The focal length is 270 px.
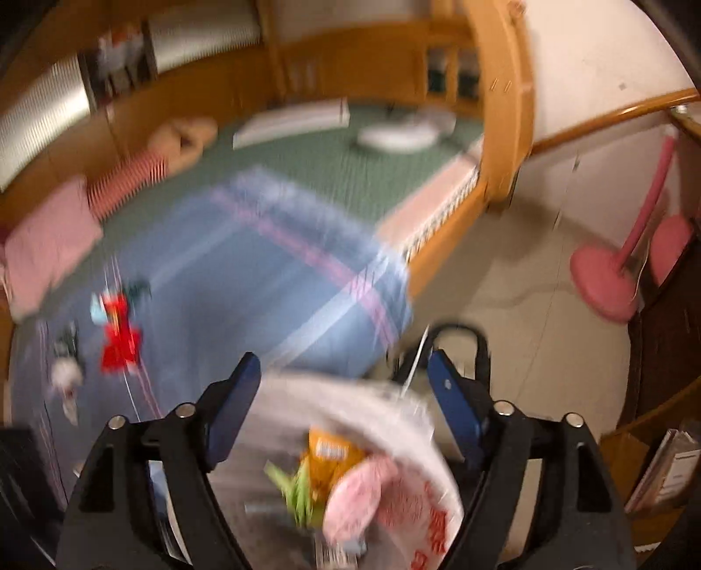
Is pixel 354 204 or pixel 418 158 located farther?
pixel 418 158

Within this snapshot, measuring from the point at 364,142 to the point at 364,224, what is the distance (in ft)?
1.064

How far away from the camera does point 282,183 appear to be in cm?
62.5

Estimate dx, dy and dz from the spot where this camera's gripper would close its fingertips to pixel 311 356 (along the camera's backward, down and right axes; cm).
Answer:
(-20.3, 5.5, -4.6)

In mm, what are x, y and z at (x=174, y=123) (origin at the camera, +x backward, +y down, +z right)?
(-911, -762, -820)

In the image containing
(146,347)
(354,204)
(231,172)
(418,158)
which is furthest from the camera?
(231,172)

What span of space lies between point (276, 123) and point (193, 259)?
0.976m

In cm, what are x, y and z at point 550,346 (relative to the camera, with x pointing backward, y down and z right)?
(-63.6, 18.9, 62.4)

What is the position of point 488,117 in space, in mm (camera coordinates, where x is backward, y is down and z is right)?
(-476, -389, 330)

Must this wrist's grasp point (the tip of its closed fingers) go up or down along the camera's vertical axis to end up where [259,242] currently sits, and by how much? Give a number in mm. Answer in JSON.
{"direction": "up", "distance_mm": 114}

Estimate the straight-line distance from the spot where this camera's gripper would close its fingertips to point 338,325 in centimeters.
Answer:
23.0

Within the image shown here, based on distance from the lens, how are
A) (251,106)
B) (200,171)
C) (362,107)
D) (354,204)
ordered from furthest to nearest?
(251,106) > (362,107) > (200,171) > (354,204)

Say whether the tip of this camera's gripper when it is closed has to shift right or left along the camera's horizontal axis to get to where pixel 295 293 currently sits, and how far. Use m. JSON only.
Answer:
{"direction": "left", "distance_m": 0.073}

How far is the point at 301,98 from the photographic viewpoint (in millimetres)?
1385

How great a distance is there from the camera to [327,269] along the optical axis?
1.318ft

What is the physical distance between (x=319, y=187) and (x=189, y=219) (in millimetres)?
333

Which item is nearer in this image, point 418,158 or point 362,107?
point 418,158

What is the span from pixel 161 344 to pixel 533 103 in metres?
1.175

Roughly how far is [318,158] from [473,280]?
63.1 cm

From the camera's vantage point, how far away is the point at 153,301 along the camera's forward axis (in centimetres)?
40.2

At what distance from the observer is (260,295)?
1.251 feet

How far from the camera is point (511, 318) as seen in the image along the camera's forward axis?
0.723m

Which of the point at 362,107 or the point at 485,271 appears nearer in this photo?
the point at 485,271

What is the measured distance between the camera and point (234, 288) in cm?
39.7

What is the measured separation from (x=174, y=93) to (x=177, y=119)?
0.173 metres

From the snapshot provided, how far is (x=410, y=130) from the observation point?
670 millimetres

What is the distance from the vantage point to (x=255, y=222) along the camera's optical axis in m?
0.514
